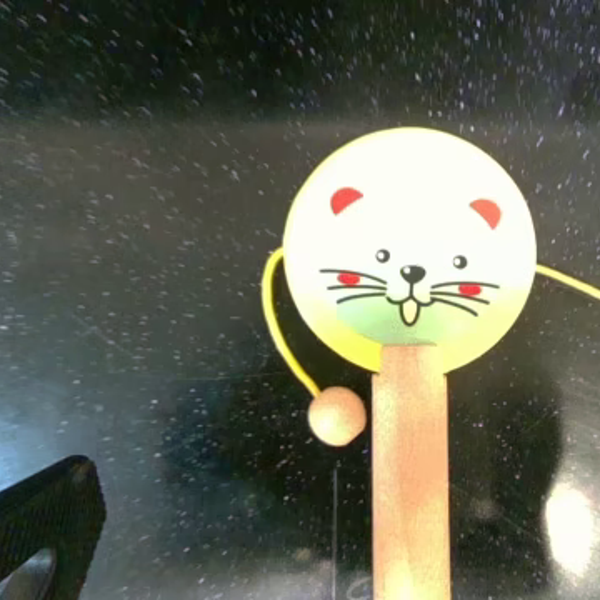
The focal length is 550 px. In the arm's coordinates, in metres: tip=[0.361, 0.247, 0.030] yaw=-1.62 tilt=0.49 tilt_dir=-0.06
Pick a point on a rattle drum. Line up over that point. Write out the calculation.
Rattle drum: at (410, 274)
Where the gripper would land: (362, 464)
Offset right in the image ≈ 0.008 m
Offset up in the image ≈ 0.037 m
Image right, in the arm's axes = (cos(yaw), sin(yaw)) = (cos(-1.62), sin(-1.62)) = (-0.049, -0.999)
Image up, in the arm's axes = (-sin(yaw), cos(yaw)) = (0.999, -0.049)
Move = offset right · image right + offset up · image up = 0.008 · (-0.049, -0.999) + 0.037 · (0.999, -0.049) = (0.037, -0.010) m
New position = tip + move = (0.361, 0.247) + (0.037, -0.010) = (0.398, 0.237) m
Length of the move = √(0.037² + (-0.010)²) = 0.038 m
Lined up already (within 0.02 m)? 0.038 ≥ 0.02, so no
